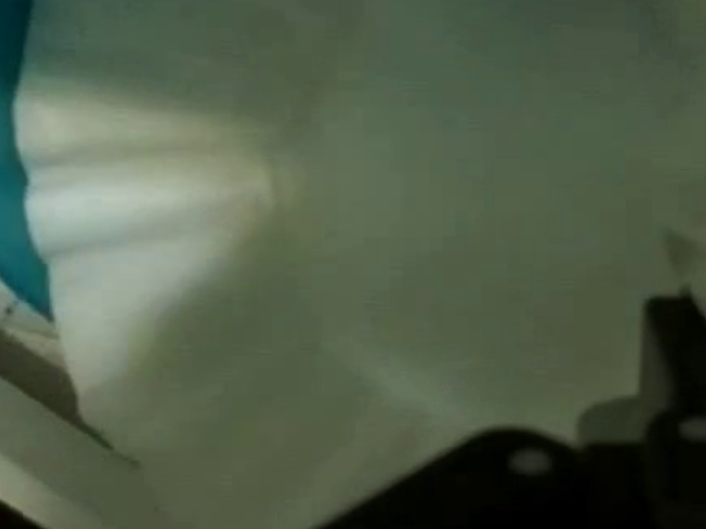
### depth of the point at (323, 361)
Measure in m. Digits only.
0.204

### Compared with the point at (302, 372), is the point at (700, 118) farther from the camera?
Nope

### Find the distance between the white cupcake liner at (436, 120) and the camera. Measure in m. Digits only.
0.191

